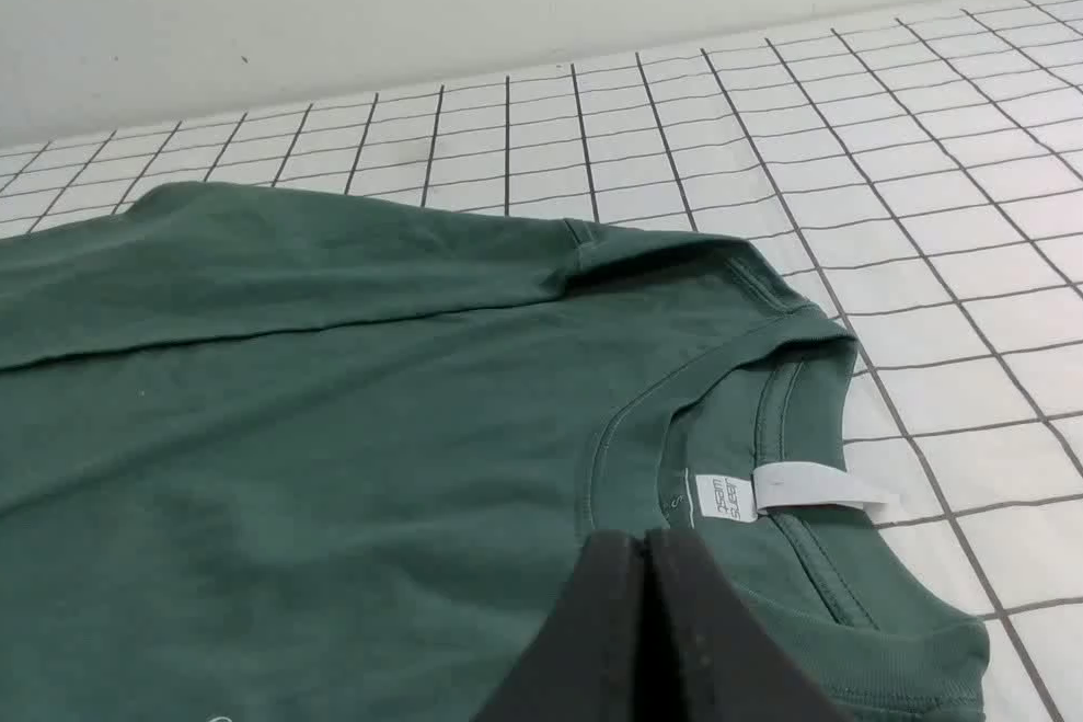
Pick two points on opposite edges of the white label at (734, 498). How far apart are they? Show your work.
True size ≈ 1.8 cm
Edges: (697, 493), (755, 502)
Size in pixels = √((755 - 697)² + (502 - 493)²) = 59 px
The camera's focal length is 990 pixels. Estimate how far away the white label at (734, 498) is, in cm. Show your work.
Depth = focal length × true size / size in pixels = 990 × 1.8 / 59 = 30.2 cm
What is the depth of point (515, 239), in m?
0.471
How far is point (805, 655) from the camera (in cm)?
26.3
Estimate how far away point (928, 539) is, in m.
0.296
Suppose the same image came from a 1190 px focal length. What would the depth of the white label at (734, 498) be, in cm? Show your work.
Depth = focal length × true size / size in pixels = 1190 × 1.8 / 59 = 36.3 cm
